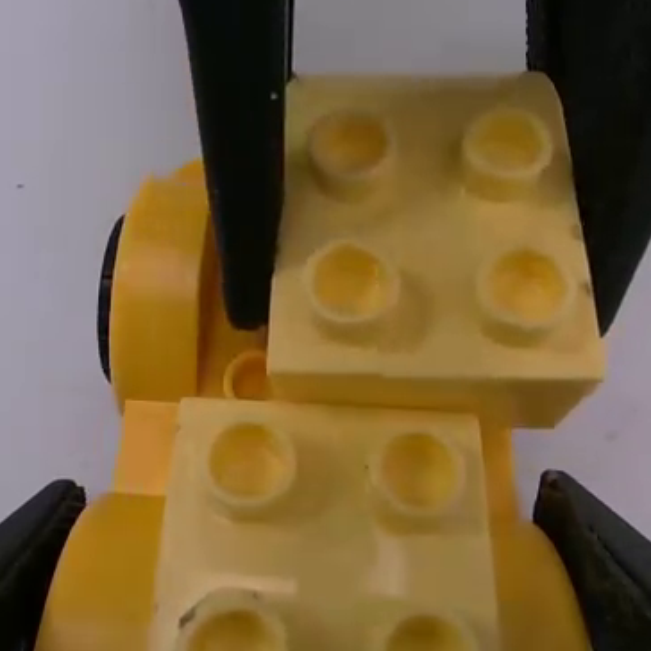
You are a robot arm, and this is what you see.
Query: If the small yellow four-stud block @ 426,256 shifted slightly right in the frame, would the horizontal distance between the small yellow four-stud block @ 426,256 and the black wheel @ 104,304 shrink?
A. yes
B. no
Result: B
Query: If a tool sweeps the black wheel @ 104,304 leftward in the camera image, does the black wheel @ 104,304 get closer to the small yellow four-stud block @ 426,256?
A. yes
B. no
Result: B
